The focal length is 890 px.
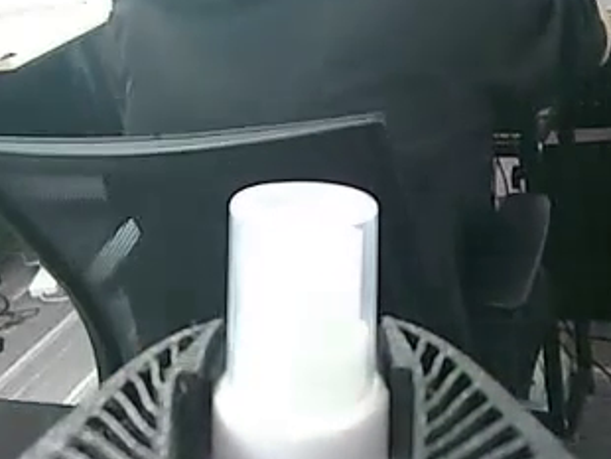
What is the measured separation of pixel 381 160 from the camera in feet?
2.296

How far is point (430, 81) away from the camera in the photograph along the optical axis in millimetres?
762

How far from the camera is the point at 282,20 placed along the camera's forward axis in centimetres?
75.8

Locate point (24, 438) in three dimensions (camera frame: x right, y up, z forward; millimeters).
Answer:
(-206, -153, 678)

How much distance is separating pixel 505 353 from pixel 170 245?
0.356 metres

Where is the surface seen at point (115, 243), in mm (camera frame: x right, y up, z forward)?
(-170, -12, 810)

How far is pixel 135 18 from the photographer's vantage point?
824 millimetres

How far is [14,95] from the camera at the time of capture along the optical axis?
216.0 cm

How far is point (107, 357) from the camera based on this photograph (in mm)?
897

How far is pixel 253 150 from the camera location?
0.691m

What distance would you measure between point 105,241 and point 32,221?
2.83 inches

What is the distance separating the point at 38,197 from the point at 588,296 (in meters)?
1.211

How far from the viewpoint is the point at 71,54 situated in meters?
2.113

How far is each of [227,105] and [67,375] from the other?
1.385 m

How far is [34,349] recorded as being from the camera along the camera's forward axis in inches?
84.43

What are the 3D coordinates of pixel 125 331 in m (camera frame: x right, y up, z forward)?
(-0.172, -0.098, 0.871)

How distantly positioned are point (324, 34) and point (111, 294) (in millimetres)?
317
